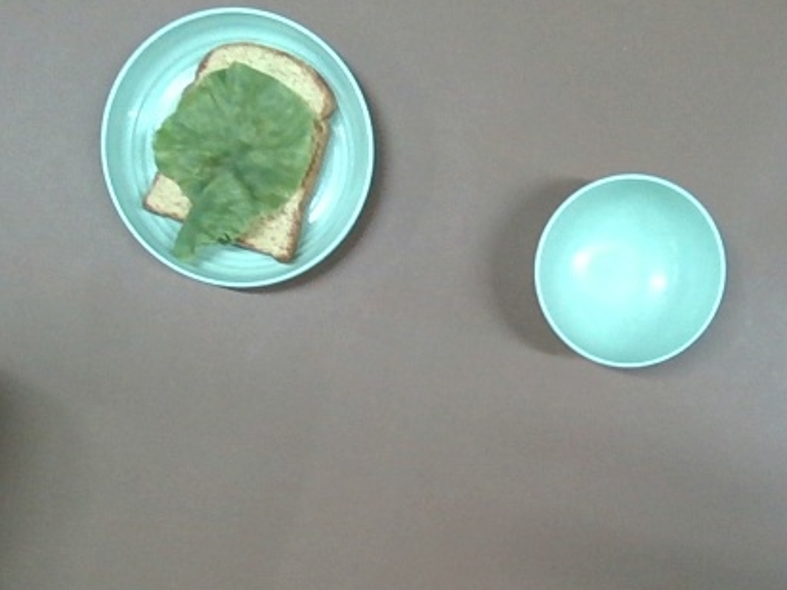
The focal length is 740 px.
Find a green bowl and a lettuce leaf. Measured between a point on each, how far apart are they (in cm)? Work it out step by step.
Green bowl: at (631, 256), depth ≈ 56.1 cm
Lettuce leaf: at (235, 146), depth ≈ 53.2 cm
Gap across the image ≈ 30.1 cm
Depth gap = 56.1 − 53.2 = 2.9 cm
Straight-line distance = √(gap across the image² + depth gap²) = √(30.1² + 2.9²) = 30.2 cm
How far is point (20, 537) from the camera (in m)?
0.593
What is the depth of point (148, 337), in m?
0.577
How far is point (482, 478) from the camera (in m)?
0.590
